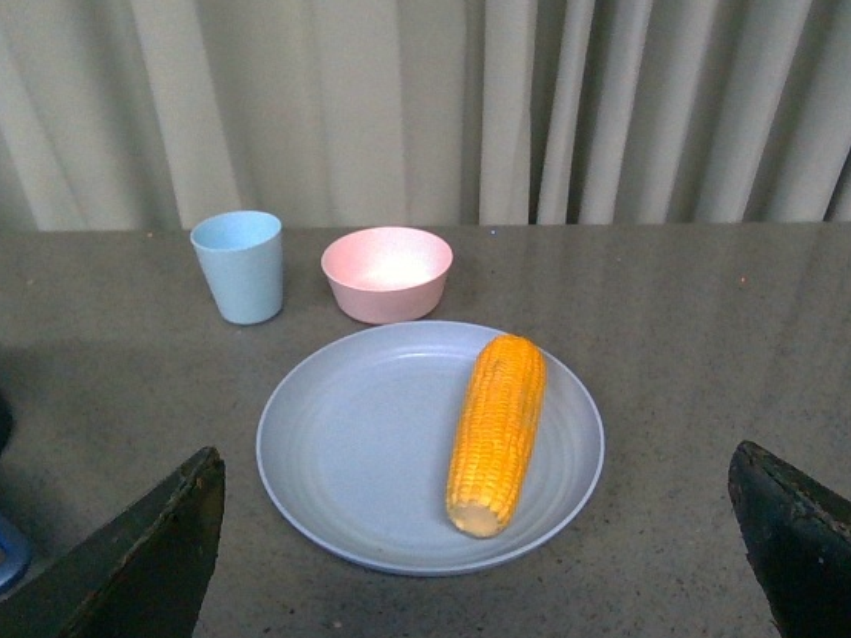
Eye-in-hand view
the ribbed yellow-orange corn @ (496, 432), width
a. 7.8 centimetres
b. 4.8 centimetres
b
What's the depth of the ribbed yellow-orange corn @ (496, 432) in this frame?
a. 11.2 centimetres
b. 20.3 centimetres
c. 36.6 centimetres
c
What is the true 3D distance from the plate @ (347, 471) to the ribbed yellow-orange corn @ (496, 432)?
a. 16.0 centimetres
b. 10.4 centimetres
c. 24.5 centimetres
b
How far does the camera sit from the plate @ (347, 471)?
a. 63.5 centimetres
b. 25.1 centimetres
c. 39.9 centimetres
c
